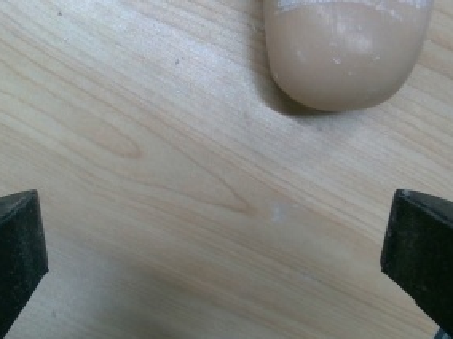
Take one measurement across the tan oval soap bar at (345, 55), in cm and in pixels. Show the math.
True span ~ 4.8 cm
Edges: (268, 55), (418, 55)
Span in pixels = 418 - 268 = 150 px
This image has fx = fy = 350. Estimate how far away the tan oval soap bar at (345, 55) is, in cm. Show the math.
Distance from the camera = focal length * true span / span in pixels = 350 * 4.8 / 150 = 11.2 cm
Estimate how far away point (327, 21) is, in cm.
10.5
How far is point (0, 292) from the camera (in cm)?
7.0
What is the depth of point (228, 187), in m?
0.137
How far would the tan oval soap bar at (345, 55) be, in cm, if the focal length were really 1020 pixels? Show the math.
Distance from the camera = focal length * true span / span in pixels = 1020 * 4.8 / 150 = 32.6 cm
